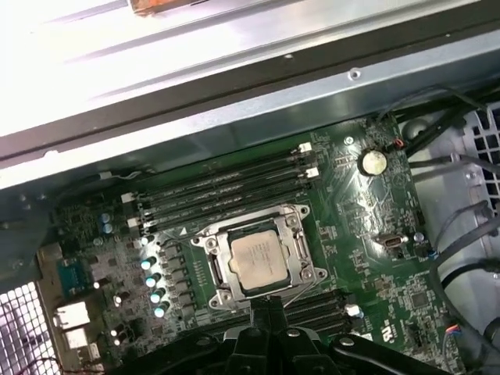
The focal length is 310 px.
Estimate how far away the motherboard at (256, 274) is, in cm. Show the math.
Real span ~ 28.2 cm
Opposite edges: (87, 313), (426, 237)
Apparent span = sqrt((426 - 87)**2 + (313 - 237)**2) = 347 px
Depth = focal length * real span / apparent span = 310 * 28.2 / 347 = 25.2 cm
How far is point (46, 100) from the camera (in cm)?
28.6
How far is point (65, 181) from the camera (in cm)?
19.6
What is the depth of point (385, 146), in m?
0.260
